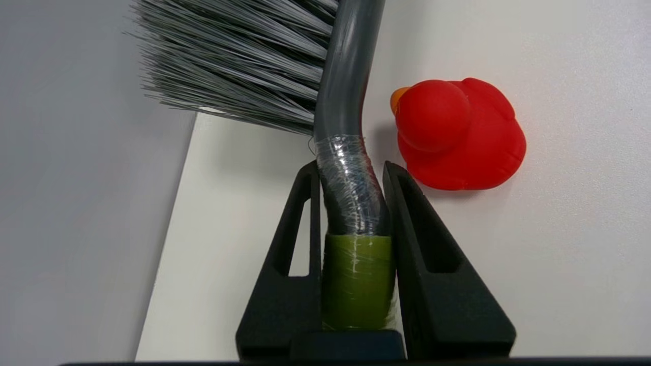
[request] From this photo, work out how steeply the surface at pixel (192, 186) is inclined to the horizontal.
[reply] 0°
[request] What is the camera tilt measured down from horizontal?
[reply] 63°
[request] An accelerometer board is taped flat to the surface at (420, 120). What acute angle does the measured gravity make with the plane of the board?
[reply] 69°
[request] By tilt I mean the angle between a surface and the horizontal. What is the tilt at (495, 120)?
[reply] 21°
